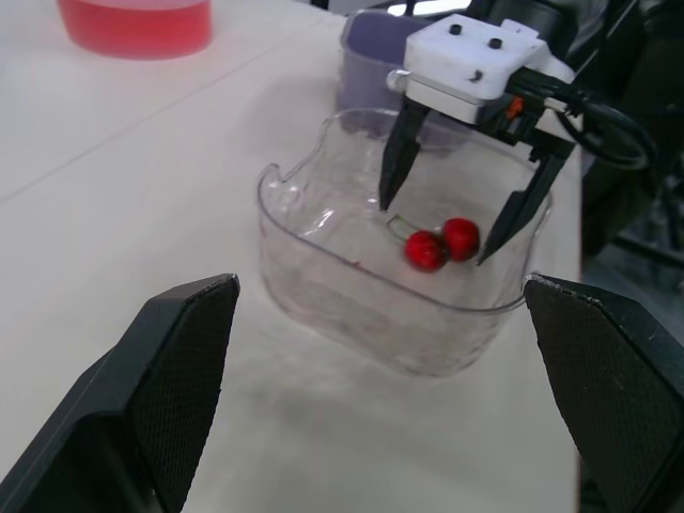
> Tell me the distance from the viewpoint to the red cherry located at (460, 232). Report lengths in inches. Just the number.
11.6
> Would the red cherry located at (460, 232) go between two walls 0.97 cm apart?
No
